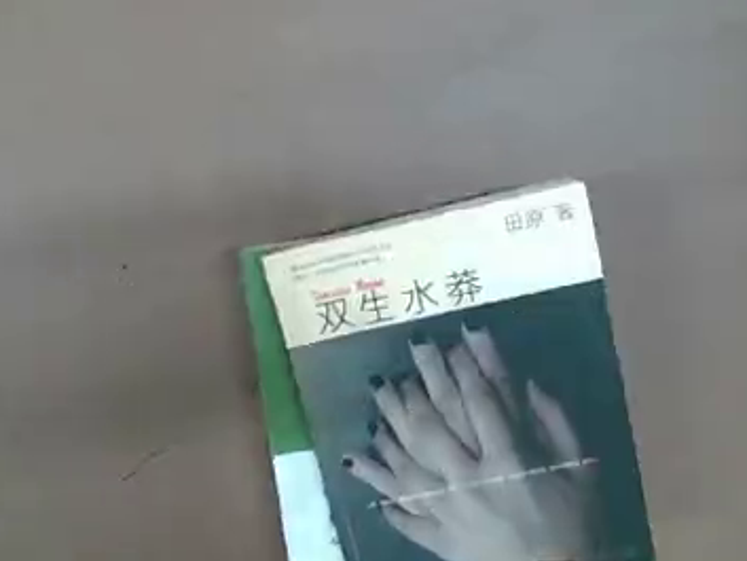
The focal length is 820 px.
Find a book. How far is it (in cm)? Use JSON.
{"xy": [443, 392], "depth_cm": 43.1}
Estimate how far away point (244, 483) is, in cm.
49.4
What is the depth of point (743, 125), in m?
0.461
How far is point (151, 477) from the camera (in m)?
0.493
